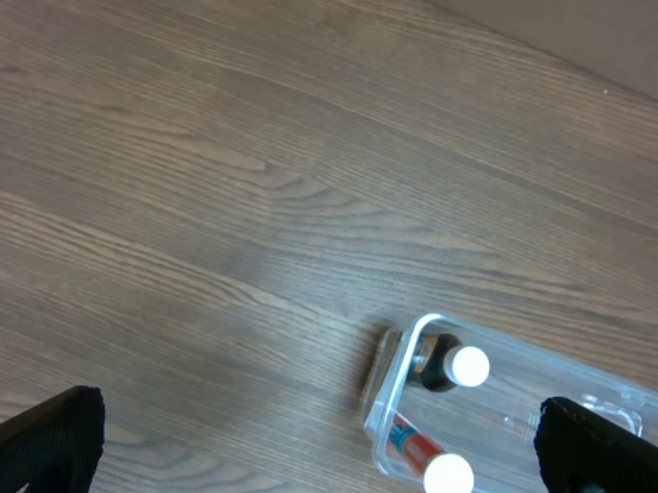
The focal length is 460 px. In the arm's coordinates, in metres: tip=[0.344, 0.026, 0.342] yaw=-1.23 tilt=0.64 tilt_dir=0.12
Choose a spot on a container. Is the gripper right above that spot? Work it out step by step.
Container: at (479, 419)
Spot straight below the gripper: (256, 346)
Offset right in the picture ≈ 0.227 m
Offset up in the picture ≈ -0.071 m
Picture right, in the arm's axes = (cos(yaw), sin(yaw)) = (cos(-1.23), sin(-1.23)) = (0.334, -0.942)
Picture up, in the arm's axes = (-sin(yaw), cos(yaw)) = (0.942, 0.334)
Move = offset right × picture right + offset up × picture up = 0.227 × (0.334, -0.942) + (-0.071) × (0.942, 0.334) = (0.009, -0.238) m
Goal = tip + move = (0.344, 0.026) + (0.009, -0.238) = (0.353, -0.212) m
Length of the move = √(0.009² + (-0.238)²) = 0.238 m
Lined up (within 0.02 m)? 0.238 ≥ 0.02, so no
